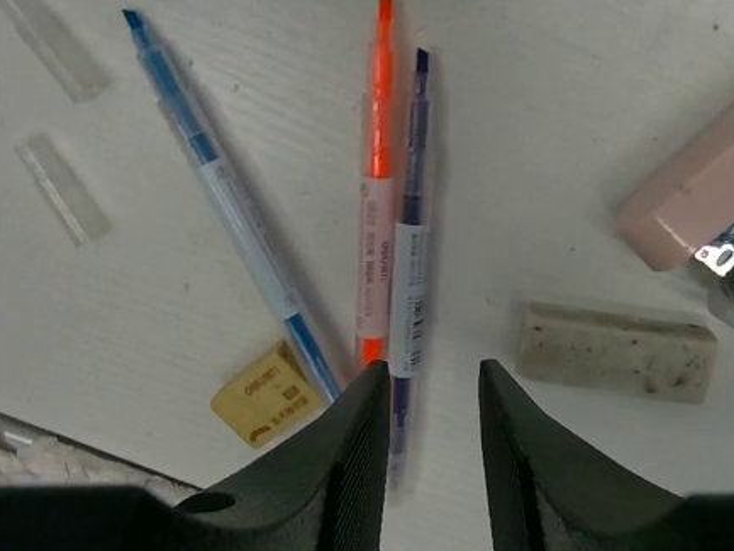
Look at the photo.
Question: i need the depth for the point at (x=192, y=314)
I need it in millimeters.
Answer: 218 millimeters

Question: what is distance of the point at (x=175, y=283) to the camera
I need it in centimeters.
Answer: 21.5 centimeters

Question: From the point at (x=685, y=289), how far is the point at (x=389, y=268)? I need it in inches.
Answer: 3.3 inches

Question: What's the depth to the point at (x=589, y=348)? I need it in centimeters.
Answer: 18.2 centimeters

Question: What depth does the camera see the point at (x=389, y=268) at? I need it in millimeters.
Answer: 193 millimeters

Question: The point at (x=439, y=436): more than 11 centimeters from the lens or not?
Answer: yes

